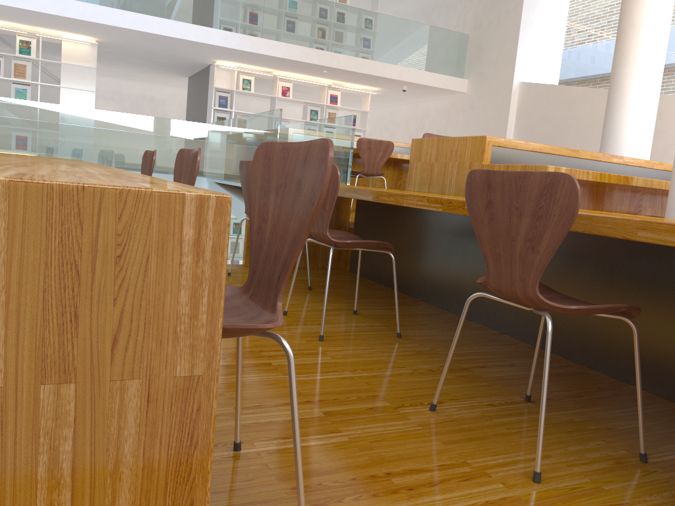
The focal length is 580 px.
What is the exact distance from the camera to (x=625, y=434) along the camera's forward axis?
5.38ft

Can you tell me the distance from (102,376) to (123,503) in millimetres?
111

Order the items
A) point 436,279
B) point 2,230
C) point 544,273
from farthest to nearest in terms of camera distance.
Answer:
point 436,279, point 544,273, point 2,230

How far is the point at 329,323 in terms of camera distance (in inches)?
102

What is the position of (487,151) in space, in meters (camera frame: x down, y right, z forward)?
(-0.56, 0.83, 3.24)

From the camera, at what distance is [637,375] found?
147 centimetres

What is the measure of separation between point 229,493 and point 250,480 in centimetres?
6

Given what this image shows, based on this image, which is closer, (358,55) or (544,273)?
(544,273)

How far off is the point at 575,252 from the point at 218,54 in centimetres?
758

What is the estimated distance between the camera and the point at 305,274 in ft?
12.6

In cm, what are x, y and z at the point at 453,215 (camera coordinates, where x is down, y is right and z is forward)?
(-20, 61, 308)

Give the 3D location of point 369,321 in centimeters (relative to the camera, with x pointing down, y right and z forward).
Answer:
(32, 15, 269)

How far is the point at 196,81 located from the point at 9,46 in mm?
3117

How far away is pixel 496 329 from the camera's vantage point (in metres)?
2.75

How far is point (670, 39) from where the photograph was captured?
7.08 meters

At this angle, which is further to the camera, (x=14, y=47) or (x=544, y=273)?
(x=14, y=47)

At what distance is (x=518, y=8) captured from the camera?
8.94m

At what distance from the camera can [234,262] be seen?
395 inches

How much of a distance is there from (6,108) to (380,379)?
7.19m

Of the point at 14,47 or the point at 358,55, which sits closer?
the point at 358,55

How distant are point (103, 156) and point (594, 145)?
6483 mm

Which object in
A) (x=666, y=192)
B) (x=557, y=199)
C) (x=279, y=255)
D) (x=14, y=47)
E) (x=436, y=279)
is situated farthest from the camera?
(x=14, y=47)

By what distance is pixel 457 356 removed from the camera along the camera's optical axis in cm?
225
